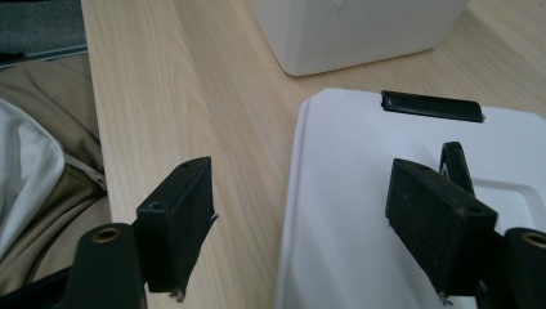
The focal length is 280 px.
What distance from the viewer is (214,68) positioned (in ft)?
0.79

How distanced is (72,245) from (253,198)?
0.18 meters

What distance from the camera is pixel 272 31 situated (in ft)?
0.76

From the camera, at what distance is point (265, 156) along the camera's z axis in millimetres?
199

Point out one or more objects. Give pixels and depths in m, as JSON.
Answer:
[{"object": "bare tabletop", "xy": [160, 116], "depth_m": 0.213}]

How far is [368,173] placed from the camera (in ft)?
0.54

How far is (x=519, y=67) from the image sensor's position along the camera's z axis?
0.849 feet

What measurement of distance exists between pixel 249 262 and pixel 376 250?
72mm

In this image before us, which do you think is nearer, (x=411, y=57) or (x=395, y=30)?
(x=395, y=30)

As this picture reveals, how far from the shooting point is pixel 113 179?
0.609ft

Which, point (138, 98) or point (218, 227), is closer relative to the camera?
point (218, 227)

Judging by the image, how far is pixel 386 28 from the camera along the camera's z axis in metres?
0.21

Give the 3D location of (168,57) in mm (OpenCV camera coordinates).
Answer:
(-92, -85, 244)

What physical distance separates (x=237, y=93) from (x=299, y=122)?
6.5 centimetres

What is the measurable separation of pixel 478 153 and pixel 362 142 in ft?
0.24

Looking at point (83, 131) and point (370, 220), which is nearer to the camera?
point (370, 220)

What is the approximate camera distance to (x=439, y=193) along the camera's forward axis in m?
0.08

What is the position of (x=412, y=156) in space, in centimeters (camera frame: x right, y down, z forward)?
(8.6, 0.1, 17.1)
